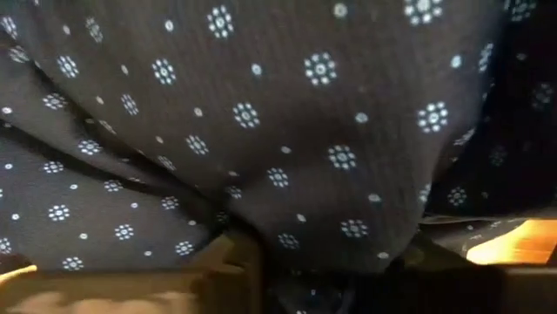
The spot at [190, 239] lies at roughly 96 millimeters from the camera.
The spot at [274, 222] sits 72 millimeters from the camera.
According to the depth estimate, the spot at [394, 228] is 63 millimeters from the camera.
